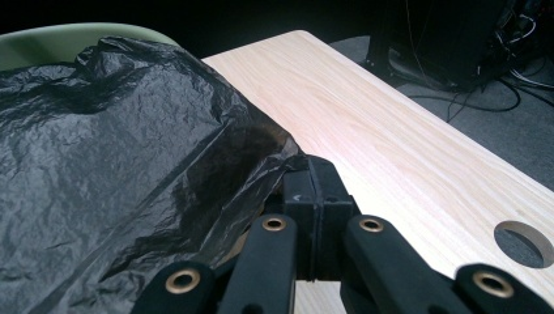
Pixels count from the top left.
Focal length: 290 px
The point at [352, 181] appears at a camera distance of thirty-four centimetres.
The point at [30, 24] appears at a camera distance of eighty-eight centimetres.
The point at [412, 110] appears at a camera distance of forty-two centimetres.
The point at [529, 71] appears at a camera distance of one hundred sixty centimetres.
